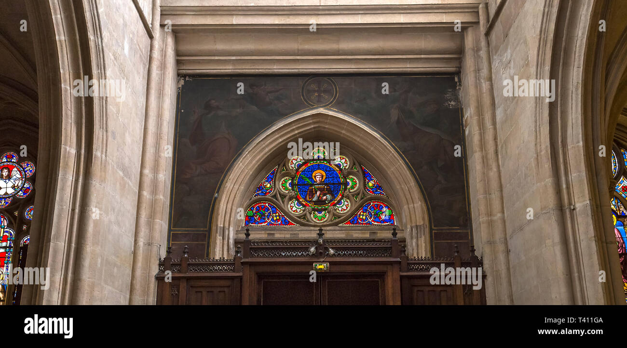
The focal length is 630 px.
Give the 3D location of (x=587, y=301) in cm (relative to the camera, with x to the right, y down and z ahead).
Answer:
(320, 149, 734)

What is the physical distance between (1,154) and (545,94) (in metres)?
12.3

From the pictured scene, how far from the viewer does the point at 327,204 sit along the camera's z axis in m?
12.2

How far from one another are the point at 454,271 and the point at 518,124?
8.28 feet

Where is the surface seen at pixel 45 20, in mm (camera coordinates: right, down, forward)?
(-3283, -1888, 7719)

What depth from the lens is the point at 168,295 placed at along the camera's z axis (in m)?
9.88

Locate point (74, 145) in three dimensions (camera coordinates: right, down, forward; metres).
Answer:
(-3.03, -0.36, 7.96)

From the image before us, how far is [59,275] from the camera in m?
7.44

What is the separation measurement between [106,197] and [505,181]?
6.02 metres

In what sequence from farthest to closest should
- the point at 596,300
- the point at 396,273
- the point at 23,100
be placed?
the point at 23,100
the point at 396,273
the point at 596,300

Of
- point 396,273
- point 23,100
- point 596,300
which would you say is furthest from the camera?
point 23,100

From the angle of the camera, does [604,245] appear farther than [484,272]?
No

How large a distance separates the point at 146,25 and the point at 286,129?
10.4 ft

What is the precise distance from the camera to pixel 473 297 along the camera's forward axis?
9.84 meters

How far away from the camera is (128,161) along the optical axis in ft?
31.6

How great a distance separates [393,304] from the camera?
957 cm

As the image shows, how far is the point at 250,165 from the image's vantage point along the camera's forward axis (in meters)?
11.8

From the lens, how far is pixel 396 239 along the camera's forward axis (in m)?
9.88

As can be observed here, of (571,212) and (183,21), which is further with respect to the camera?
(183,21)

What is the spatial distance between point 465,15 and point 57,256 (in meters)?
7.98

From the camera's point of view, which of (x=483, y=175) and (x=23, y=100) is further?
(x=23, y=100)

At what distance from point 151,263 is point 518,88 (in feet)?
20.5

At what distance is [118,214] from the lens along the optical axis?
905 centimetres
